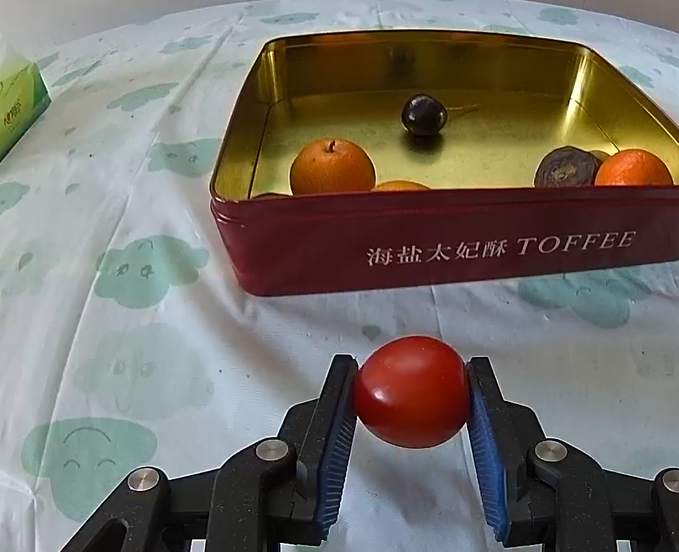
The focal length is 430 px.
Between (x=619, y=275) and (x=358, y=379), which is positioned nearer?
(x=358, y=379)

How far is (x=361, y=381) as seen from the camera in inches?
4.29

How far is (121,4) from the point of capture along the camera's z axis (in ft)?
1.931

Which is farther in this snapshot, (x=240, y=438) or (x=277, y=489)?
(x=240, y=438)

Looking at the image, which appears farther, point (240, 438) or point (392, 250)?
point (392, 250)

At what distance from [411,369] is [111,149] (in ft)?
0.923

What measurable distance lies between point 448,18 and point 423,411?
468 mm

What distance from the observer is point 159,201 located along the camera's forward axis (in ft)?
0.762

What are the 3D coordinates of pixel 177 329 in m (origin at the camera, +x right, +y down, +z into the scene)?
(-0.071, 0.023, 0.177)

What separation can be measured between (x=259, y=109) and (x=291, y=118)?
33 mm

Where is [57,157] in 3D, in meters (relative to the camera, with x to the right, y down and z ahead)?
(-0.232, -0.089, 0.285)

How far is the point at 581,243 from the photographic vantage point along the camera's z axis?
0.165 metres

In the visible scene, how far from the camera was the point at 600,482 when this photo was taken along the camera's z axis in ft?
0.200

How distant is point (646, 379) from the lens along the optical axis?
14.1cm

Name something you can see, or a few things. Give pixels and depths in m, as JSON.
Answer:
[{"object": "tin", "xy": [464, 243], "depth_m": 0.164}, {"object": "tomato", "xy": [412, 391], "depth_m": 0.101}]

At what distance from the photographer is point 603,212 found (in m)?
0.151

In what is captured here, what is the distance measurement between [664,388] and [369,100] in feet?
0.838

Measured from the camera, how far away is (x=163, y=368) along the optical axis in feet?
0.542
